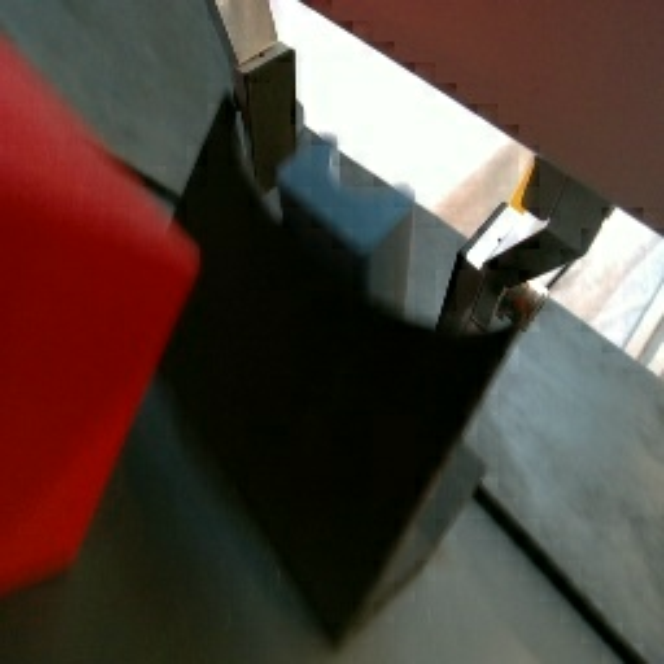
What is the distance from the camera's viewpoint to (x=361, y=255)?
10.8 centimetres

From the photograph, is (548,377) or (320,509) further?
(548,377)

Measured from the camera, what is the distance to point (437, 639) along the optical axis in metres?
0.131

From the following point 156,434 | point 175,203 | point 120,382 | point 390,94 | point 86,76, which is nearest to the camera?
point 120,382

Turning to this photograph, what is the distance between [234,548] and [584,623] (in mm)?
250

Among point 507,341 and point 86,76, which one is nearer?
point 507,341

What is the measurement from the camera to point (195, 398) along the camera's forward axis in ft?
0.451

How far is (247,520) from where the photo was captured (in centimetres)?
11.7

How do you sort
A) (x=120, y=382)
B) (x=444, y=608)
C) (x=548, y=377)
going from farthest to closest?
(x=548, y=377), (x=444, y=608), (x=120, y=382)

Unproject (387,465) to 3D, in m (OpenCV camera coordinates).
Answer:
(0.016, 0.024, 0.102)

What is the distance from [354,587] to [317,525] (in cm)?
1.5

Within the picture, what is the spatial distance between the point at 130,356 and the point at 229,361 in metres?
0.070

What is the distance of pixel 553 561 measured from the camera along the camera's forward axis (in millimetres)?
269

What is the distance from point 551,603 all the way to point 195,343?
0.759ft

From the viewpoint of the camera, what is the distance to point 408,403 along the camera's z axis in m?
0.101

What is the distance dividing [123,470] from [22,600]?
0.035 metres

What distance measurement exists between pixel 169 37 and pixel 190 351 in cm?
34.8

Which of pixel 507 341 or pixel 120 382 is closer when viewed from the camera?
pixel 120 382

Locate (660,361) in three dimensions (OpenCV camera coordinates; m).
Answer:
(0.338, 0.020, 0.405)

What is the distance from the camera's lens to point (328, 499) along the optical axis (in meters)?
0.108

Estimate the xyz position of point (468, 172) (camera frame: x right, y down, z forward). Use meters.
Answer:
(0.202, -0.172, 0.569)

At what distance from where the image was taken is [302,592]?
0.108 metres

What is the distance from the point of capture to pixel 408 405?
0.101 meters
